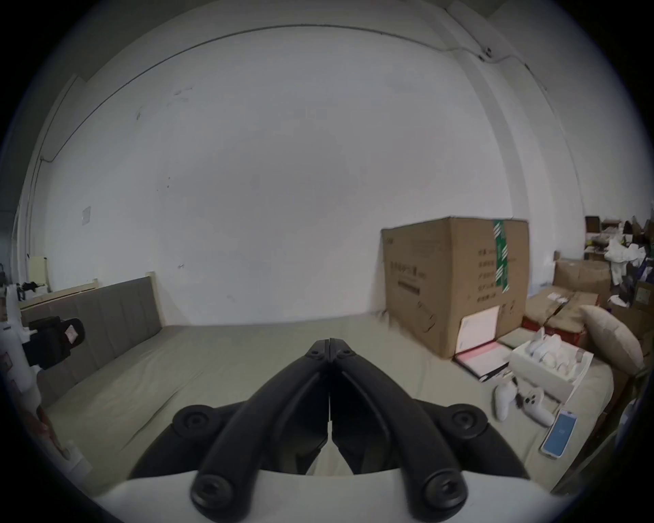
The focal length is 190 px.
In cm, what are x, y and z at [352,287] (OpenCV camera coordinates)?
(15.0, 14.8, 111.6)

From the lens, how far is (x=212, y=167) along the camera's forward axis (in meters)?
0.968

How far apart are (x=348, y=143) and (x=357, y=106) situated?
0.333m

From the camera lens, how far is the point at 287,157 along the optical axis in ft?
3.329

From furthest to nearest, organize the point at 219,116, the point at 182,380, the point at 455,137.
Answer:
the point at 455,137 > the point at 219,116 > the point at 182,380

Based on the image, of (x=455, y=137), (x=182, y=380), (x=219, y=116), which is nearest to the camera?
(x=182, y=380)

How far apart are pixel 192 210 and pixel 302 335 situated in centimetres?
98.1

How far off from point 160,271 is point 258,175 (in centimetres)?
91.8

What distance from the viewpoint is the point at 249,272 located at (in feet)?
3.439

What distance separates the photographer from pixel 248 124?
3.171 ft

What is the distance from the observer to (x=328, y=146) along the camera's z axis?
1.031 m

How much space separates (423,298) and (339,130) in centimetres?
106.2

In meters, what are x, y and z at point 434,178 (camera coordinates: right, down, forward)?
(0.729, -0.566, 1.109)

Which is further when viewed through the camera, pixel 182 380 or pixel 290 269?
pixel 290 269

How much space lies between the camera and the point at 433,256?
2.013 feet

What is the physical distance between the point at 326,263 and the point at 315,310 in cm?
28.3

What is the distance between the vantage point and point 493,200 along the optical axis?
117.4 centimetres

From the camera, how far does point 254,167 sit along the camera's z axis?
1000mm

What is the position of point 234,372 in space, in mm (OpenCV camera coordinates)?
(-337, 402, 577)

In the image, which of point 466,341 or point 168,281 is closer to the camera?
point 466,341

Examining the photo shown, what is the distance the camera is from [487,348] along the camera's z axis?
1.661 ft

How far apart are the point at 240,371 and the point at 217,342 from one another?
1.063ft
